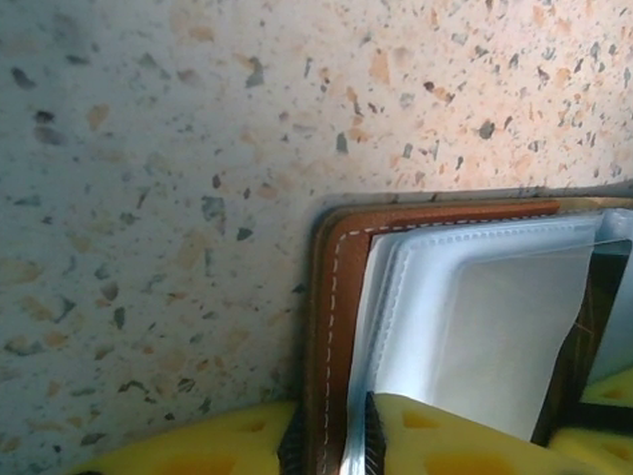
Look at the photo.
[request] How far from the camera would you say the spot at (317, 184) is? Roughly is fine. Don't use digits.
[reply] seventy-five millimetres
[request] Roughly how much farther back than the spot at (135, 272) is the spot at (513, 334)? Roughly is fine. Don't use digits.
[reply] forty-six millimetres
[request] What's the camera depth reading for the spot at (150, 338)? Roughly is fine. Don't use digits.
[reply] seventy millimetres
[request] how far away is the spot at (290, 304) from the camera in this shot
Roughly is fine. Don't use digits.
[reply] eighty-one millimetres
